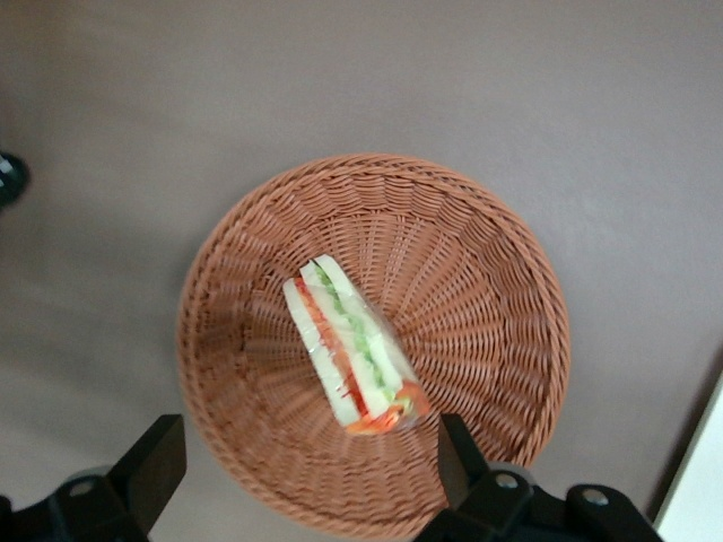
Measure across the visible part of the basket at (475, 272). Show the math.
Physical size ≈ 28.8 cm
Edges: (206, 439), (536, 241)
Size in pixels = √((536 − 206)² + (439 − 241)²) = 385 px
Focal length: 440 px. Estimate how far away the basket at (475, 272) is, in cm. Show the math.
Distance = focal length × physical size ÷ size in pixels = 440 × 28.8 ÷ 385 = 32.9 cm
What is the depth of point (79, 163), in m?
0.375
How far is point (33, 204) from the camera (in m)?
0.383
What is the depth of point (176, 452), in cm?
14.0
